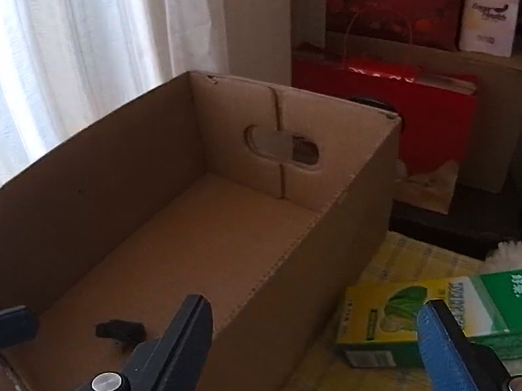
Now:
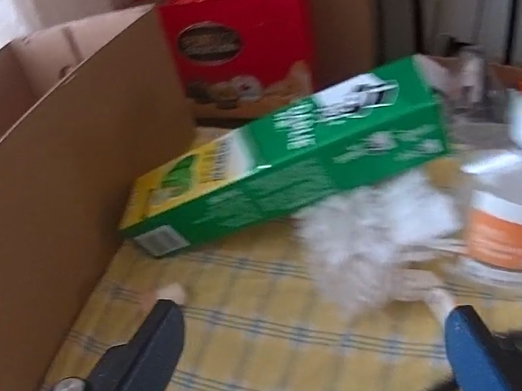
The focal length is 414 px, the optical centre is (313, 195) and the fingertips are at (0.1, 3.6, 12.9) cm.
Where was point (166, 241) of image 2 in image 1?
[375, 359]
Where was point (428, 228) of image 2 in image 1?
out of view
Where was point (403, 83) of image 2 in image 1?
out of view
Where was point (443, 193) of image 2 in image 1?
out of view
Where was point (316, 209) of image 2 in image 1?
out of view
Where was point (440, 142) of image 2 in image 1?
out of view
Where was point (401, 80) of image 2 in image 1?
out of view
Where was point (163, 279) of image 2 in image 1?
out of view
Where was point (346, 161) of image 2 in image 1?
out of view
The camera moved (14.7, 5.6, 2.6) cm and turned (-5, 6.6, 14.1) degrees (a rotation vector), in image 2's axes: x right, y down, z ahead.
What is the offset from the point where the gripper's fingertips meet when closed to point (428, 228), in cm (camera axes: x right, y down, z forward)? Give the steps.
Match in image 1: out of view, so can't triangulate
Depth ≈ 22.9 cm
Right of the camera ≈ 6.5 cm
Down from the camera ≈ 1.9 cm
From the fingertips = (right, down, depth) - fingertips = (6.5, 1.9, 22.9) - (0.1, 3.6, 12.9) = (6.4, -1.7, 10.0) cm
Would the fingertips close on that exact spot? no
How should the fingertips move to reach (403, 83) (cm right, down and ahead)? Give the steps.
Match in image 1: out of view, so can't triangulate
Depth ≈ 23.7 cm
Right of the camera ≈ 5.3 cm
Down from the camera ≈ -6.7 cm
From the fingertips = (right, down, depth) - fingertips = (5.3, -6.7, 23.7) - (0.1, 3.6, 12.9) = (5.2, -10.3, 10.8) cm
Would the fingertips close on that exact spot? no
